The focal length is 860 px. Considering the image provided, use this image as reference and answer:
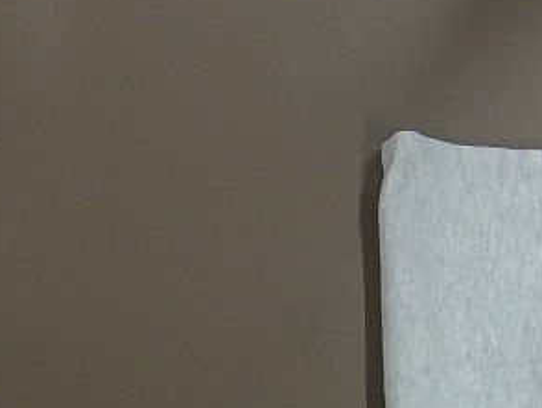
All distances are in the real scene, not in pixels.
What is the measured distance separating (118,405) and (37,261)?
75mm

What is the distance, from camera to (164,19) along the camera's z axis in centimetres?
43.8

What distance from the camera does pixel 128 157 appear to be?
40.8cm

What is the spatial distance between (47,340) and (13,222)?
0.057 m

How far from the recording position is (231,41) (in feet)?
1.451

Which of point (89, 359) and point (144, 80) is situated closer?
point (89, 359)

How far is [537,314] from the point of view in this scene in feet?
1.408

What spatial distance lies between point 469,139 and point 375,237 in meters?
0.078

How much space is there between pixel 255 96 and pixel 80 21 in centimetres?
9.3

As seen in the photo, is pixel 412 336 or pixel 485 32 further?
pixel 485 32

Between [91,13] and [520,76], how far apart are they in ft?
0.745

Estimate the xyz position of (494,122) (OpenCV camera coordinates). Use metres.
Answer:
(0.116, -0.041, 0.463)

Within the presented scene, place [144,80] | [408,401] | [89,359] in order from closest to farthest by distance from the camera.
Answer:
[89,359], [408,401], [144,80]

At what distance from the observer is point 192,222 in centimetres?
40.4

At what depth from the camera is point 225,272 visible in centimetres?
40.0

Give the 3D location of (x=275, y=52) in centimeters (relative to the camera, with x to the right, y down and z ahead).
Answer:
(0.2, -7.6, 44.6)

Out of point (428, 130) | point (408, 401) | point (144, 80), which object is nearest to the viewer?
point (408, 401)

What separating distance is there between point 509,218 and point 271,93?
136 mm

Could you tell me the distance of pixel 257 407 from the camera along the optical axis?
381 millimetres

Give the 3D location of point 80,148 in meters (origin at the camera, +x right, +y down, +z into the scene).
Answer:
(-0.090, -0.026, 0.404)

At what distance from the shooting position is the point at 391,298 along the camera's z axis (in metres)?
0.413

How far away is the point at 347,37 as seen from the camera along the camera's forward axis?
1.505 feet

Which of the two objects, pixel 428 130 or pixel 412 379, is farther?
pixel 428 130
